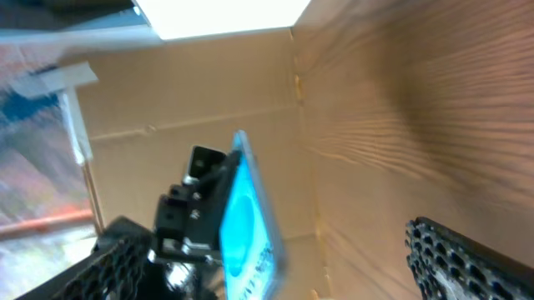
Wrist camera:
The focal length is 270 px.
What left-right shift would put the TCP in line with the phone at x=253, y=252? Answer: left by 0.6 centimetres
Along the approach direction, how far must the gripper still advance to reach the phone at x=253, y=252? Answer: about 4.2 centimetres
In the camera on the hand, the phone at x=253, y=252 is how much up or down from the gripper center line? Answer: down by 4.6 centimetres
